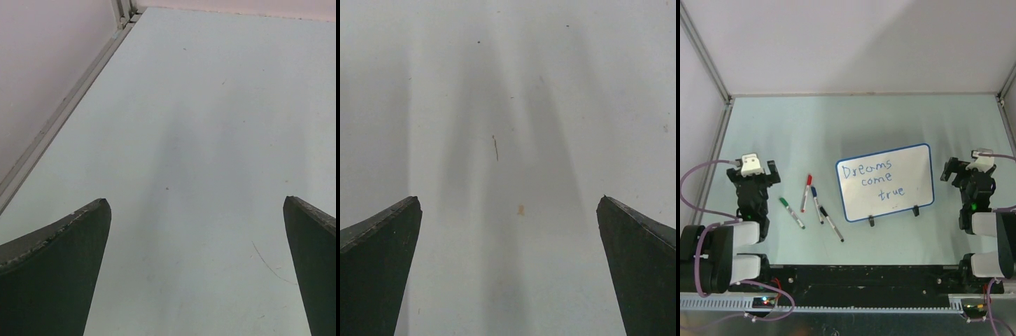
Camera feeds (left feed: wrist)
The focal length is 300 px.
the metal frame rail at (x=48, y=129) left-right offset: left by 0.186 meters
